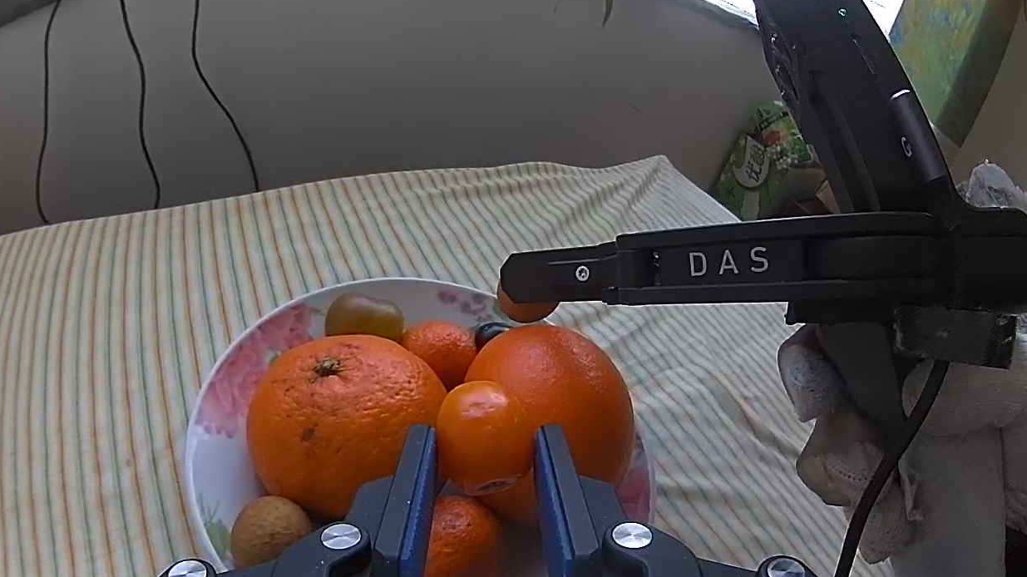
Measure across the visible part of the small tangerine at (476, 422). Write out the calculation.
True size ~ 2.7 cm
Edges: (460, 385), (506, 489)
Apparent size = sqrt((506 - 460)**2 + (489 - 385)**2) = 114 px
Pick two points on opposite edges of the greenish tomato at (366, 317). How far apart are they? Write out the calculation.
True size ~ 3.3 cm
Edges: (325, 314), (404, 321)
Apparent size = sqrt((404 - 325)**2 + (321 - 314)**2) = 79 px
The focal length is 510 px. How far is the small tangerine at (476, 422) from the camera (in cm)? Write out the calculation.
Depth = focal length * true size / apparent size = 510 * 2.7 / 114 = 12.1 cm
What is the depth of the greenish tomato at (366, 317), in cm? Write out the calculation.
Depth = focal length * true size / apparent size = 510 * 3.3 / 79 = 21.3 cm
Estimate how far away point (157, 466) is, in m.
0.17
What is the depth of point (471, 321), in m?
0.24
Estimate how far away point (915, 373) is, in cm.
10.1
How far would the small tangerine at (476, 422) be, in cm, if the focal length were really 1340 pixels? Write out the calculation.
Depth = focal length * true size / apparent size = 1340 * 2.7 / 114 = 31.7 cm
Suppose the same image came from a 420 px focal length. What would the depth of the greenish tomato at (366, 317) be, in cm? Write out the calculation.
Depth = focal length * true size / apparent size = 420 * 3.3 / 79 = 17.5 cm
